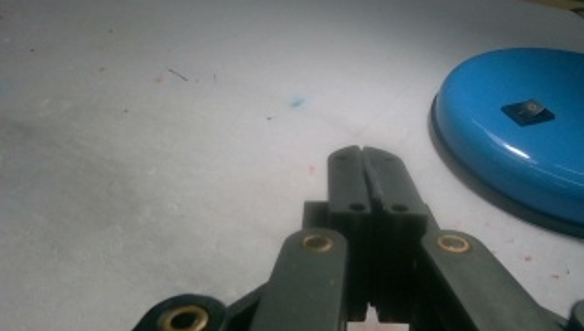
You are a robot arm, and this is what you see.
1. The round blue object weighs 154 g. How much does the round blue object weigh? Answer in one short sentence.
The round blue object weighs 154 g.
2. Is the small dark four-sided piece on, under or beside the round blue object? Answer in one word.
On
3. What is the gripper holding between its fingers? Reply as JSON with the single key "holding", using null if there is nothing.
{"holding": null}
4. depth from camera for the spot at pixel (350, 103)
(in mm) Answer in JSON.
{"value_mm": 240}
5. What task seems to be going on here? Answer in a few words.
Unclear, perhaps handling the blue object
